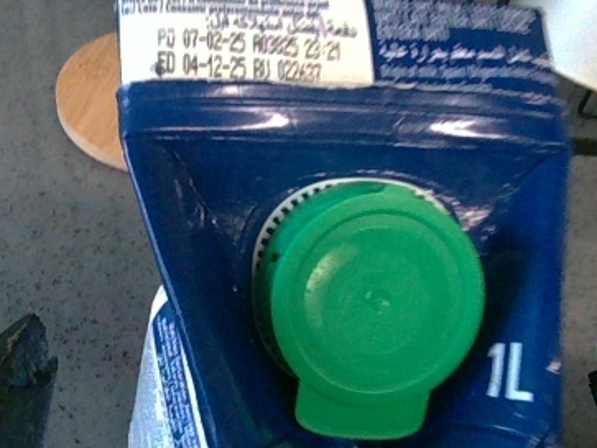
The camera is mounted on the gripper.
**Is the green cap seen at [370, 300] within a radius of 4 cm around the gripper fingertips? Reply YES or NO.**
YES

